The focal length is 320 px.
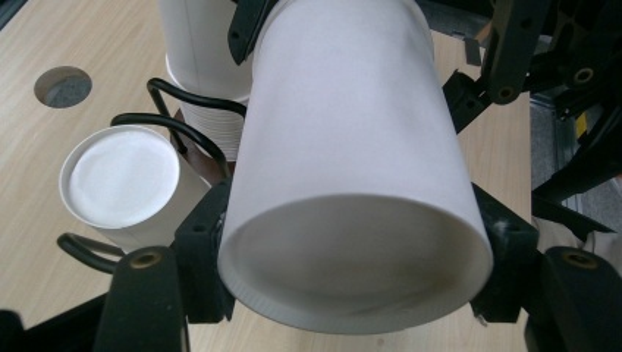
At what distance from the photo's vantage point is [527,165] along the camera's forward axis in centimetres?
38.4

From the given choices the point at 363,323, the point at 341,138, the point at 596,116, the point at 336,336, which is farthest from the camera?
the point at 596,116

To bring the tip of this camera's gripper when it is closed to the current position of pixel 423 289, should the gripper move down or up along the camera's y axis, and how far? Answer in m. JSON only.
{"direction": "down", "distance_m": 0.021}

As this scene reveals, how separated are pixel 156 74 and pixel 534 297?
37.3cm

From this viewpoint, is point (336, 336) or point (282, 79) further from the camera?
point (336, 336)

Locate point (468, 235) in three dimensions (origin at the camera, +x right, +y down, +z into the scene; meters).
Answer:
(0.031, 0.012, 0.063)

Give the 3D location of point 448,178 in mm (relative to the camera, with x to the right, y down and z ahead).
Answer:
(27, 0, 63)

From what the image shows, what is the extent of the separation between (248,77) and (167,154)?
7.4 centimetres

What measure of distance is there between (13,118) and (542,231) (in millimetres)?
647

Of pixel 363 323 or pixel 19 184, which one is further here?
pixel 19 184

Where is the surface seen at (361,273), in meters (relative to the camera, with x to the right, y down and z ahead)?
(0.012, 0.024, 0.079)

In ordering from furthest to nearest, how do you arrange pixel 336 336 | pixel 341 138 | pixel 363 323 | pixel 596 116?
pixel 596 116 → pixel 336 336 → pixel 363 323 → pixel 341 138

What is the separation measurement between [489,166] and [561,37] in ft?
0.959

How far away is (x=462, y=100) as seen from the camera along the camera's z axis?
0.120 m

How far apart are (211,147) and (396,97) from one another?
137 millimetres

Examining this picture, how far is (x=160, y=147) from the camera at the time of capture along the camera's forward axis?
0.164 metres

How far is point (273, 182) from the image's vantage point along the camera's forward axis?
0.060m

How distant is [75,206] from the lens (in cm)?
14.9

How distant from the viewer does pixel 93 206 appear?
0.497ft

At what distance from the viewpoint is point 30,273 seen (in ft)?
0.847

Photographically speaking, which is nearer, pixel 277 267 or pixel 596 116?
pixel 277 267

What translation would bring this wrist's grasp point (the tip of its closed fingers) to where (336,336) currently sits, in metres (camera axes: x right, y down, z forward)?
(0.012, 0.133, 0.163)

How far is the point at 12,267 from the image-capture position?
0.258 m

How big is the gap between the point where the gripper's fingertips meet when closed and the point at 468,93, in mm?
63

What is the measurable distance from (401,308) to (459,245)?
1.08 inches

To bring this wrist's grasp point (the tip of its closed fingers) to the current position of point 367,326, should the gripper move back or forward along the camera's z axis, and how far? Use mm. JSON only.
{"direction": "back", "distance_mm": 27}

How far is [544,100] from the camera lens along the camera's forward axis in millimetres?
1353
